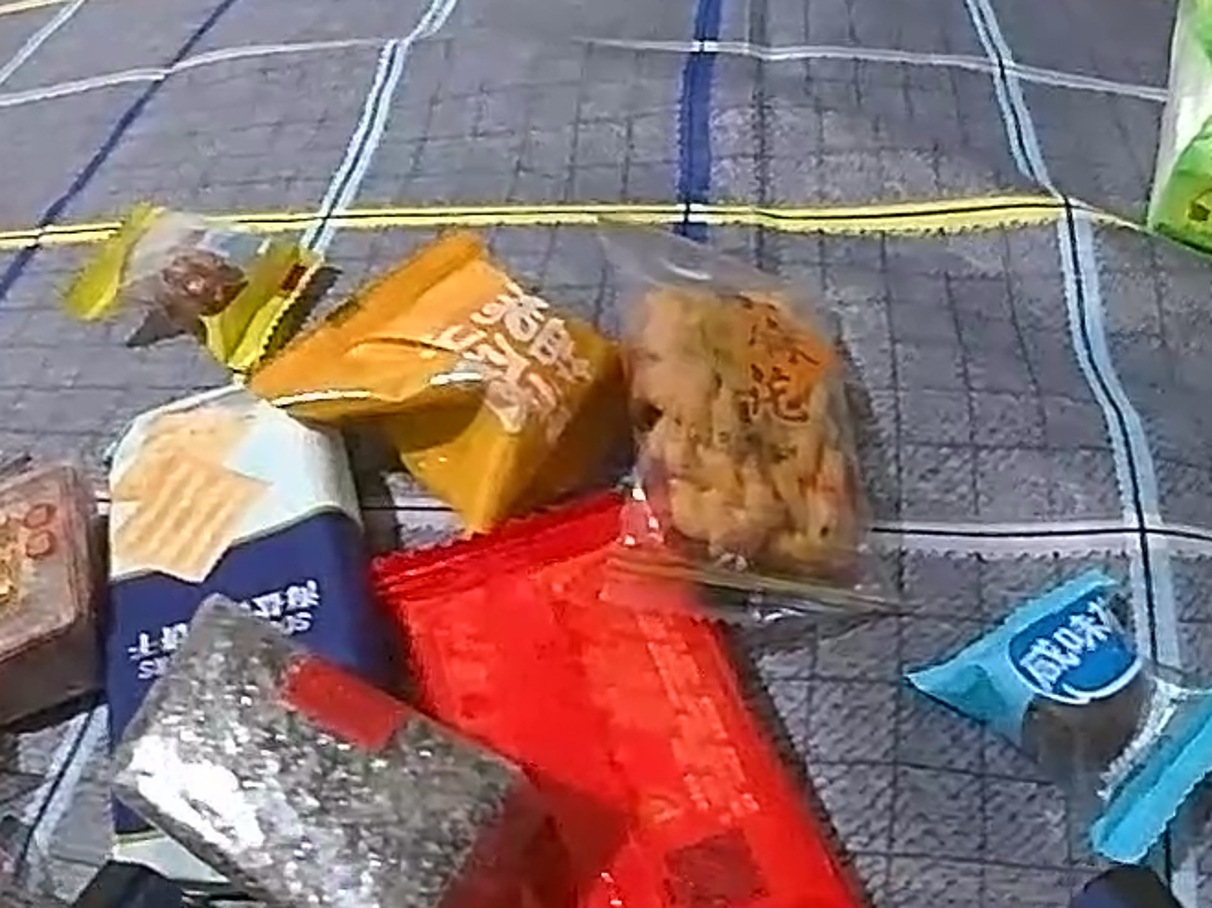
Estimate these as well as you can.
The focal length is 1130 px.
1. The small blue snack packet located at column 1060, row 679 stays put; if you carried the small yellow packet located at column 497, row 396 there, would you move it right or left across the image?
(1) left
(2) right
(2) right
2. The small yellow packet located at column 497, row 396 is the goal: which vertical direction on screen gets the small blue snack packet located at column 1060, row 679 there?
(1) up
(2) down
(1) up
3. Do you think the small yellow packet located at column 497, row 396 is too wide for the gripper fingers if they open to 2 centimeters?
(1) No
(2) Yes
(2) Yes
